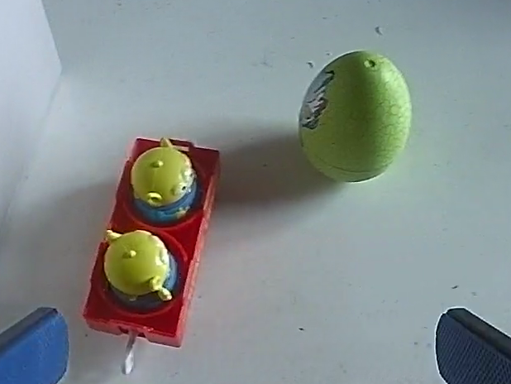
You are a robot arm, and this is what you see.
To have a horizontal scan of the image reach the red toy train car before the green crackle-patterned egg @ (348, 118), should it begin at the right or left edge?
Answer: left
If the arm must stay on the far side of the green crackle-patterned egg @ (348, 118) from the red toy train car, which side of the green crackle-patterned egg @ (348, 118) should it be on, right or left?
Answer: right
